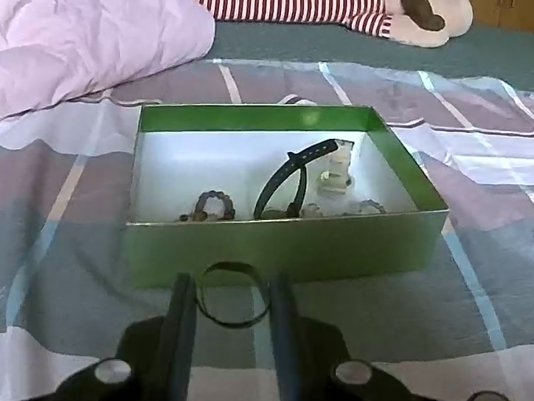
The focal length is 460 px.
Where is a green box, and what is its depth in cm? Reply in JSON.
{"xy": [190, 151], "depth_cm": 53.0}
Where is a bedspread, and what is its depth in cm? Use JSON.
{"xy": [6, 220], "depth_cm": 42.5}
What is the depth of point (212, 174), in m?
0.516
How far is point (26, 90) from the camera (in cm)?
58.8
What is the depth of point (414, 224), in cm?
36.6
